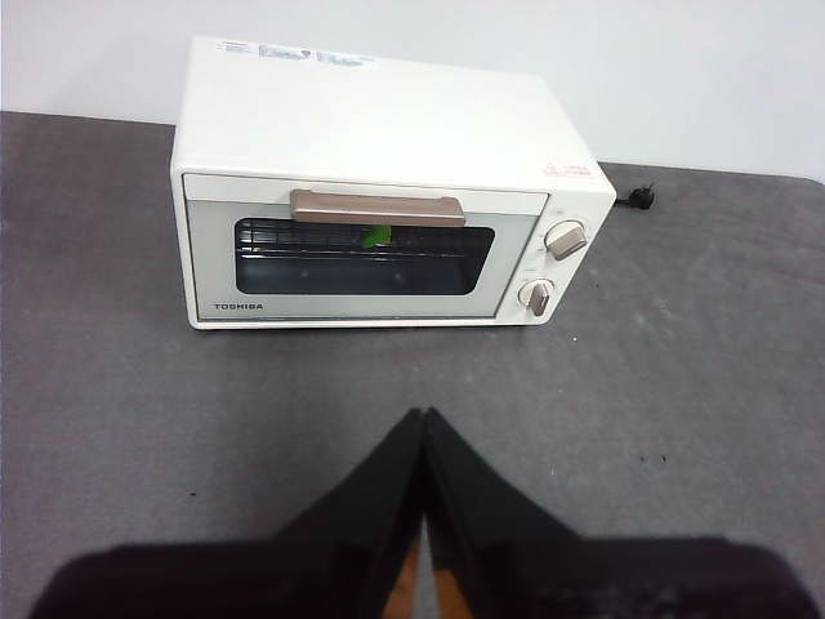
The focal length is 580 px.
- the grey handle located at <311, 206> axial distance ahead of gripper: 32.2 centimeters
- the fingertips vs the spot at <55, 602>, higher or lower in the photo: Higher
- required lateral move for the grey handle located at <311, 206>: Left
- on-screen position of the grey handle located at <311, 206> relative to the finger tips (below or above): Above
